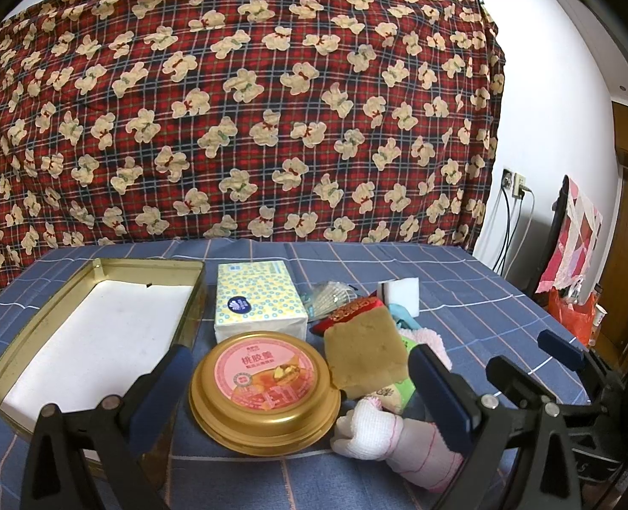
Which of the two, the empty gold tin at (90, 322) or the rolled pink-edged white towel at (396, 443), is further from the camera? the empty gold tin
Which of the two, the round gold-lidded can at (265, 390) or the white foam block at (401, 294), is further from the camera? the white foam block
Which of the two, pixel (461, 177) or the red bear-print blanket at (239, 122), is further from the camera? pixel (461, 177)
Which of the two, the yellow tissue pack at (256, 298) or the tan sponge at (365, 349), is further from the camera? the yellow tissue pack
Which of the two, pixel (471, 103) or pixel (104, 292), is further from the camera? pixel (471, 103)
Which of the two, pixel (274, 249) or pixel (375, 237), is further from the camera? pixel (375, 237)
